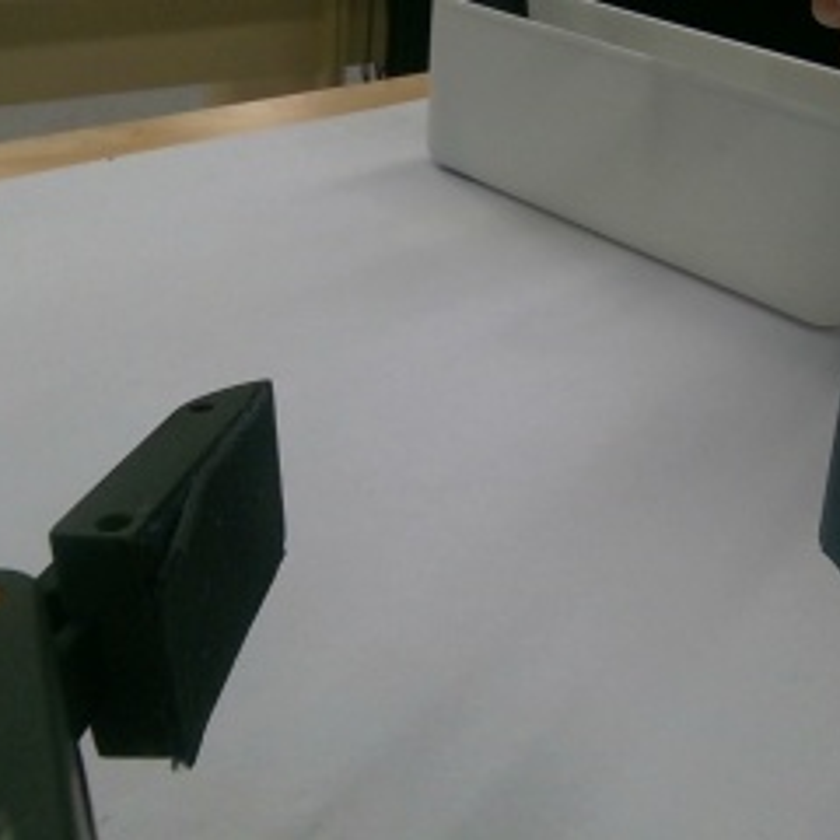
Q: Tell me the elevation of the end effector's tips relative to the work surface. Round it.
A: To bring its tips level with the work surface, the hand must descend 0.10 metres.
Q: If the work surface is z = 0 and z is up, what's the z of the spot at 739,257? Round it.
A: Measured up from the work surface, the spot at 739,257 is at 0.02 metres.
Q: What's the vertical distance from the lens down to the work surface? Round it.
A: The lens's height over the work surface is 0.17 metres.
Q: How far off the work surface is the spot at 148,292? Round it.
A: Measured up from the work surface, the spot at 148,292 is at 0.00 metres.
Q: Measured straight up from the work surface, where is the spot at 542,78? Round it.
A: Measured up from the work surface, the spot at 542,78 is at 0.07 metres.
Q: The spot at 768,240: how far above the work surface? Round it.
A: Relative to the work surface, the height of the spot at 768,240 is 0.03 metres.
